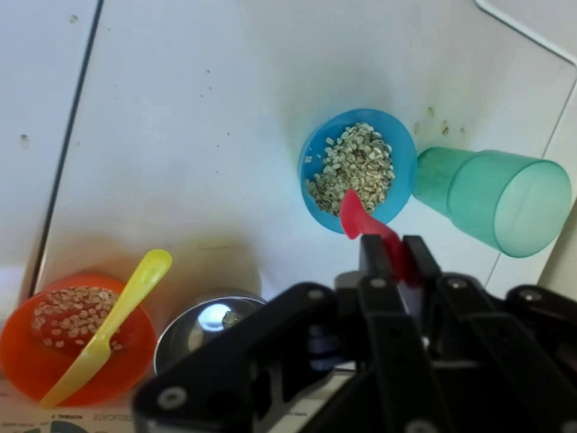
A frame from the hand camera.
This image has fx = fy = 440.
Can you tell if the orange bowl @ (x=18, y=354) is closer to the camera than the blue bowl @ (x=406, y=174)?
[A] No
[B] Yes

[B] Yes

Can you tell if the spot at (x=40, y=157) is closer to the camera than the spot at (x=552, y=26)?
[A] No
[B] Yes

[B] Yes

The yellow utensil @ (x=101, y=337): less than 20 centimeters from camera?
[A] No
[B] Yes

[A] No

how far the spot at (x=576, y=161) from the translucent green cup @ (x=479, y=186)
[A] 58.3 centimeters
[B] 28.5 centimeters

[B] 28.5 centimeters

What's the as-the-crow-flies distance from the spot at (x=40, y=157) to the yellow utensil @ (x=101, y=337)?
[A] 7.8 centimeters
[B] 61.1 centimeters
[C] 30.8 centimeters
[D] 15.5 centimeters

[D] 15.5 centimeters

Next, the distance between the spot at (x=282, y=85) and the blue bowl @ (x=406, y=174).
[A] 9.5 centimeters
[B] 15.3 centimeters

[B] 15.3 centimeters

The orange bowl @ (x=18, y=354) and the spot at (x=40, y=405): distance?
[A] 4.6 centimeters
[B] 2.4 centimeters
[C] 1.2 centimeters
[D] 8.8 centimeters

[A] 4.6 centimeters

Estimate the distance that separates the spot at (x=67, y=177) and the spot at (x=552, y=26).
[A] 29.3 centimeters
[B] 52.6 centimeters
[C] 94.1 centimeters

[B] 52.6 centimeters

